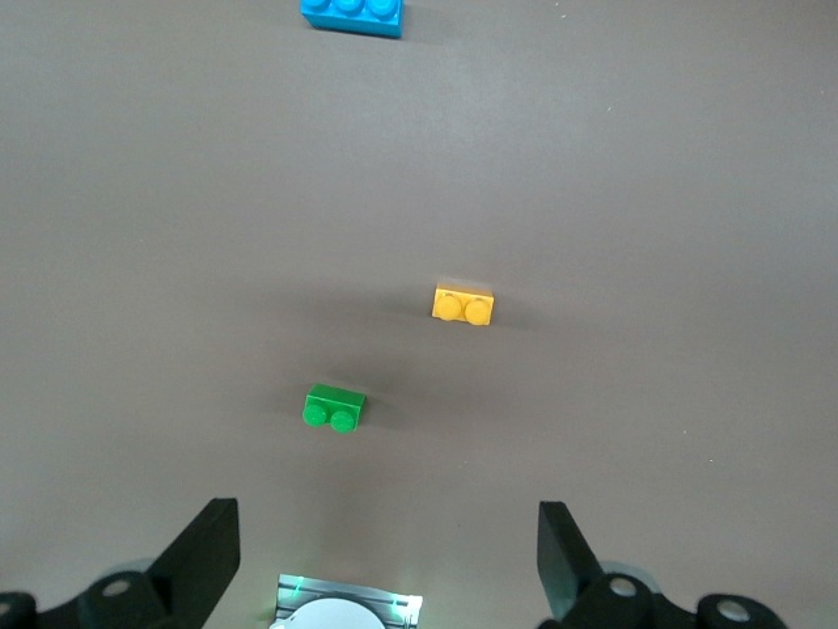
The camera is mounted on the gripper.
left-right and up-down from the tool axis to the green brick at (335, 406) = 91 mm to the left / 74 mm down
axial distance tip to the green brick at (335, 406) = 415 mm
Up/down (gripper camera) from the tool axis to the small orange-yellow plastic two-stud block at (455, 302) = Up
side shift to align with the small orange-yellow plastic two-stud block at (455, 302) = 44 mm to the right
